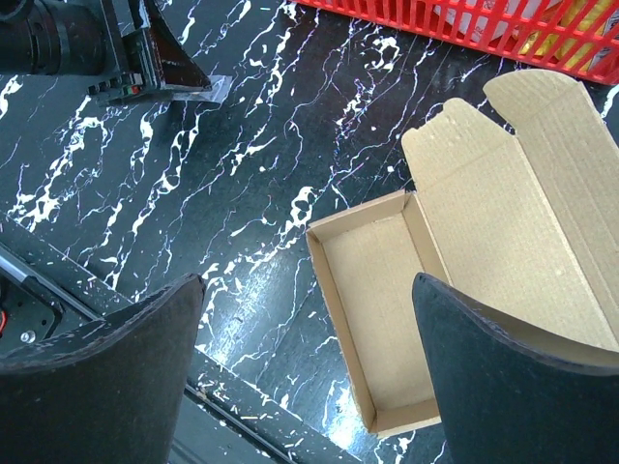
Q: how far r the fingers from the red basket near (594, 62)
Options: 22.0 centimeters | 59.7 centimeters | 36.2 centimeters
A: 36.2 centimeters
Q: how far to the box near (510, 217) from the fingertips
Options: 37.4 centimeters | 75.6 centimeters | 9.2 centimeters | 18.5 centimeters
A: 18.5 centimeters
